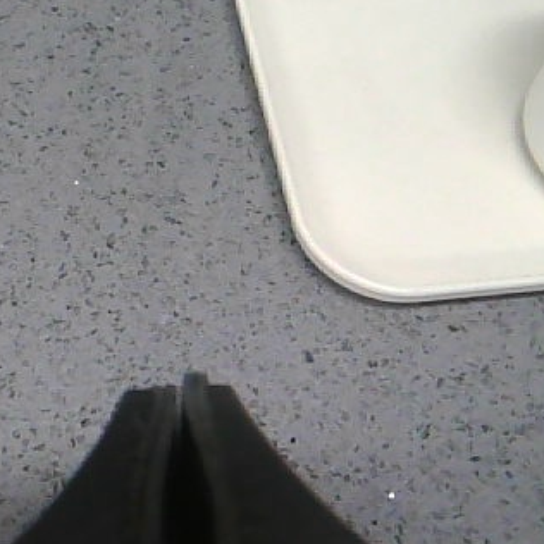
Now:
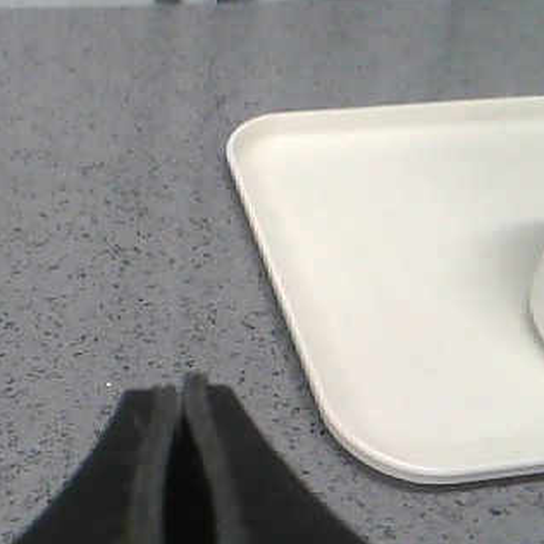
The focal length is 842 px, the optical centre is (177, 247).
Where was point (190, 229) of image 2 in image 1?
[169, 7]
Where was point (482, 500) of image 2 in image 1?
[442, 316]
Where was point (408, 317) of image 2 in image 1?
[394, 121]
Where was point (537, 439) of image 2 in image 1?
[506, 257]
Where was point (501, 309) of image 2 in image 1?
[492, 115]
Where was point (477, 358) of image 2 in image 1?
[459, 169]
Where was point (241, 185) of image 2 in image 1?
out of view
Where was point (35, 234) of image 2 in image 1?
out of view
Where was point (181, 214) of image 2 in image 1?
out of view
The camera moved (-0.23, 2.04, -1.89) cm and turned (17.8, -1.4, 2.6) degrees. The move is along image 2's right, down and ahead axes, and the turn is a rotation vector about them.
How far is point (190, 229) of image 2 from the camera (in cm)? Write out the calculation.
In image 1: (169, 7)
Lens distortion: small
With the camera's turn undone = (169, 7) rotated by (-17.8, 1.4, -2.6) degrees = (185, 275)
Shift in y = 275 - 229 = 46 px
Pixels from centre = 275 - 247 = 28 px
Depth = (focal length * move down - pixels from centre * move ahead) / shift = (842 * 2.04 - 28 * (-1.89)) / 46 = (1717.68 - (-52.92)) / 46 = 1770.6 / 46 = 38.5 cm
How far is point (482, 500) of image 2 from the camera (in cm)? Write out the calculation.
In image 1: (442, 316)
Lens distortion: small
With the camera's turn undone = (442, 316) rotated by (-17.8, 1.4, -2.6) degrees = (496, 583)
Shift in y = 583 - 500 = 83 px
Pixels from centre = 583 - 247 = 336 px
Depth = (focal length * move down - pixels from centre * move ahead) / shift = (842 * 2.04 - 336 * (-1.89)) / 83 = (1717.68 - (-635.04)) / 83 = 2352.72 / 83 = 28.3 cm
